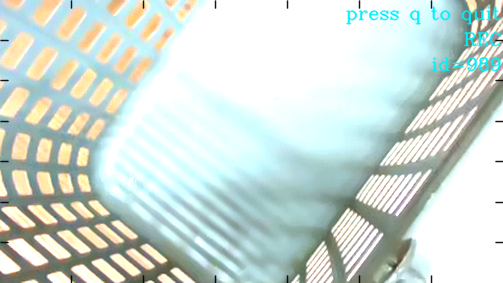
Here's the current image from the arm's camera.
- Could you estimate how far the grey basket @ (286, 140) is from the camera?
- about 16.3 inches
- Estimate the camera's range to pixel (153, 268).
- about 14.8 inches
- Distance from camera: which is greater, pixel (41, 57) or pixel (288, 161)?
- pixel (288, 161)
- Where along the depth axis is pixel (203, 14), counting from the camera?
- about 17.7 inches
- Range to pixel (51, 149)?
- about 15.4 inches
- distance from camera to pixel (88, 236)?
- about 14.3 inches
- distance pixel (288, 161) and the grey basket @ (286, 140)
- about 0.8 inches
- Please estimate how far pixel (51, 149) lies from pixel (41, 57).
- about 3.6 inches
